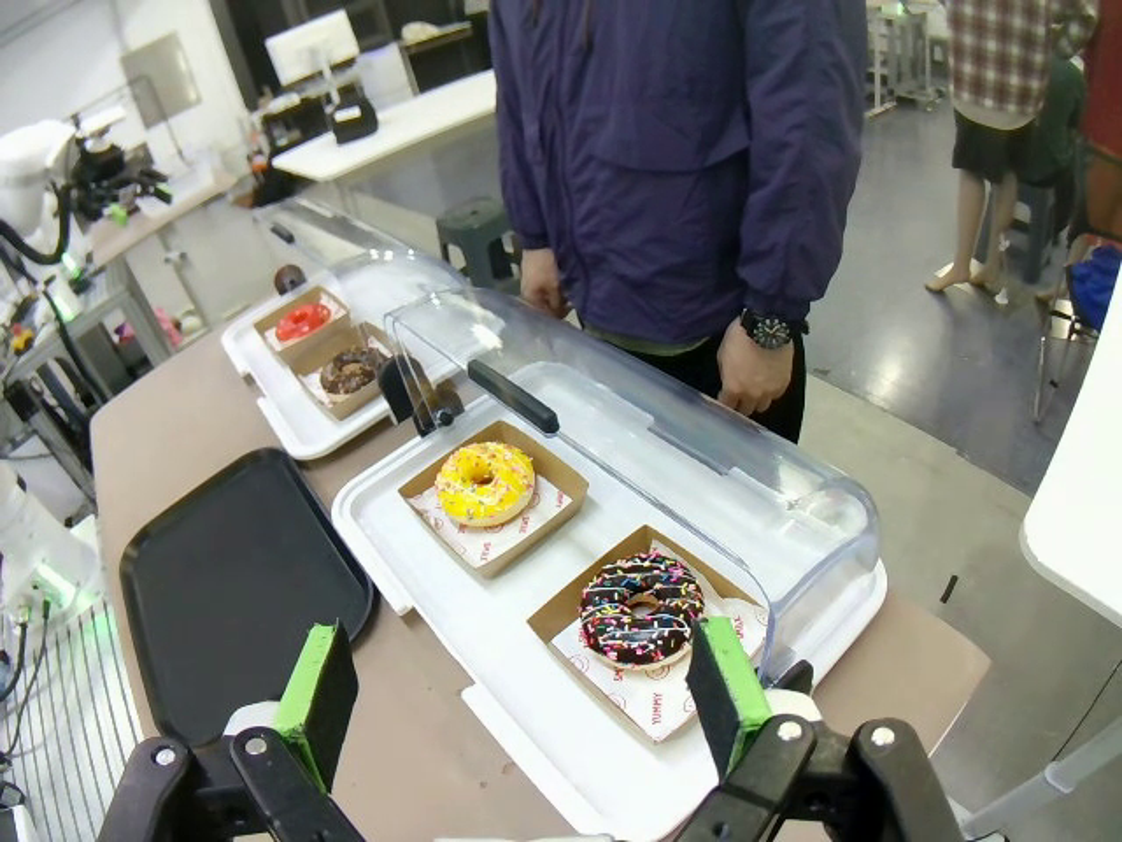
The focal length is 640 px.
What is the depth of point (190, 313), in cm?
305.7
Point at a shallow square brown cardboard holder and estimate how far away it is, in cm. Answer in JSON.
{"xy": [547, 463], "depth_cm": 60.9}
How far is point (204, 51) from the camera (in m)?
3.512
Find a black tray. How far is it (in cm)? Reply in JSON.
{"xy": [232, 574], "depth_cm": 60.6}
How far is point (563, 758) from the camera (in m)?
0.408
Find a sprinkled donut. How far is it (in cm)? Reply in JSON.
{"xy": [653, 579], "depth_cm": 46.7}
